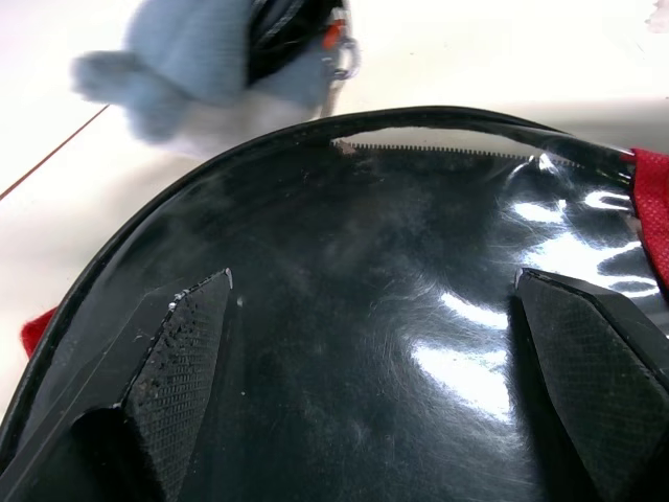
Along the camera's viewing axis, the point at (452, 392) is 0.092m out.
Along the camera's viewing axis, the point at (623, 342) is 0.064m out.
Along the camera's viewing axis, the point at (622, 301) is 0.073m out.
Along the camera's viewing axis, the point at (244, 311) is 0.110m out.
